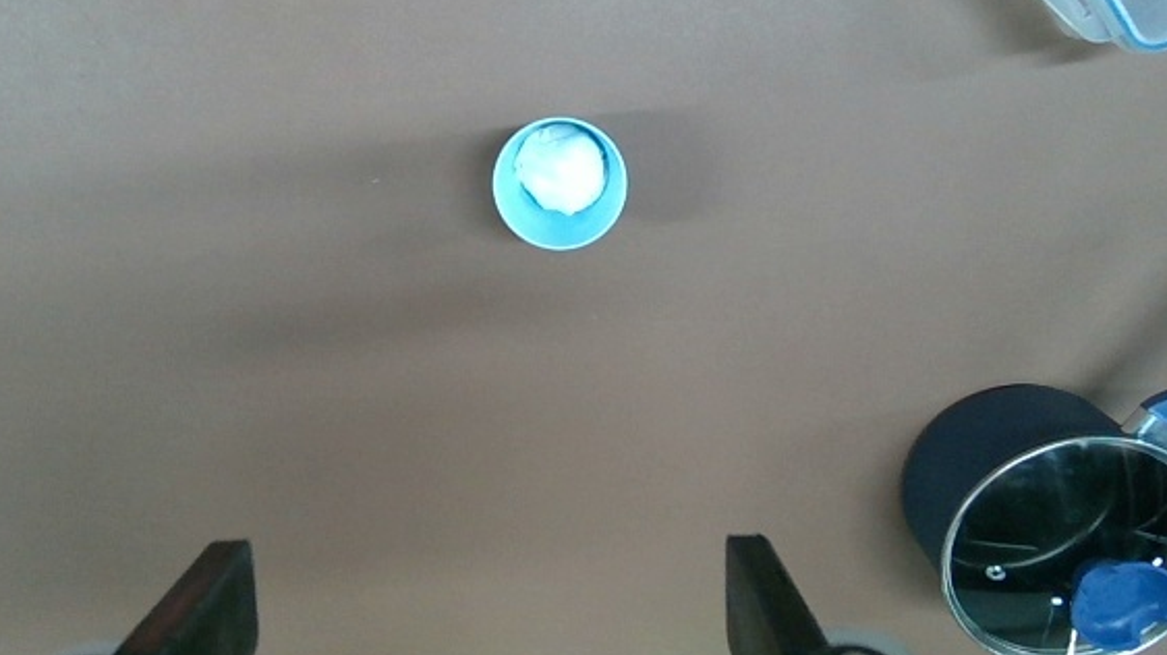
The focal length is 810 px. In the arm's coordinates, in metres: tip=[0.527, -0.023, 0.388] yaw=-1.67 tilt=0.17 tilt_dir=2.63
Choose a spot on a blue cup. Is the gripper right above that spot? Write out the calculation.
Blue cup: at (552, 231)
Where the gripper would land: (562, 195)
Offset right in the picture: about -0.007 m
Offset up in the picture: about -0.022 m
Picture right, in the arm's axes = (cos(yaw), sin(yaw)) = (cos(-1.67), sin(-1.67)) = (-0.099, -0.995)
Picture up, in the arm's axes = (-sin(yaw), cos(yaw)) = (0.995, -0.099)
Move = offset right * picture right + offset up * picture up = -0.007 * (-0.099, -0.995) + (-0.022) * (0.995, -0.099) = (-0.021, 0.009) m
Goal = tip + move = (0.527, -0.023) + (-0.021, 0.009) = (0.506, -0.014) m
Length of the move = sqrt((-0.021)^2 + 0.009^2) = 0.023 m
Lined up (within 0.02 m)? 0.023 >= 0.02, so no
